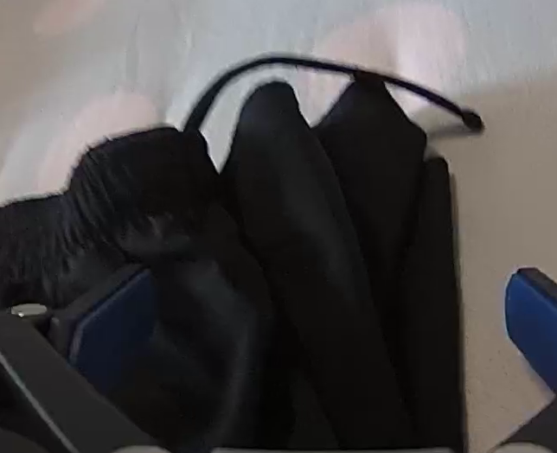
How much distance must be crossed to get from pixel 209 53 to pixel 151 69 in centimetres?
3.7

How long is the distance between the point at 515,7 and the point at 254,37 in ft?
0.428

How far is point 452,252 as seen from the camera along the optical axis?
0.612 ft

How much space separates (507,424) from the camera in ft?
0.464

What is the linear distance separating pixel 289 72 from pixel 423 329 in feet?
0.525

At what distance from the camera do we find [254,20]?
0.324 meters

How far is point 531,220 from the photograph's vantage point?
0.187m

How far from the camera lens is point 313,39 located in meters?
0.292

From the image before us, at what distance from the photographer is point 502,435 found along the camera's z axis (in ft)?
0.459

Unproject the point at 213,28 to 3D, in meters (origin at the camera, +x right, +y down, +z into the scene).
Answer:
(-0.036, -0.106, 0.337)

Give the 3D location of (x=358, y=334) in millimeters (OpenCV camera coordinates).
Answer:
(18, 25, 144)

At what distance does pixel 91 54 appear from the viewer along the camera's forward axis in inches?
15.04

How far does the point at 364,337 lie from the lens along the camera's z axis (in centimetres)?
14.4

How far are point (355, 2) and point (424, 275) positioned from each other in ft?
0.567

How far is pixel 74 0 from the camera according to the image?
45.4 centimetres

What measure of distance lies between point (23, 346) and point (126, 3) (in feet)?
1.204

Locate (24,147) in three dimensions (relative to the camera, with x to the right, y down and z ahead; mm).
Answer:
(-146, -41, 350)
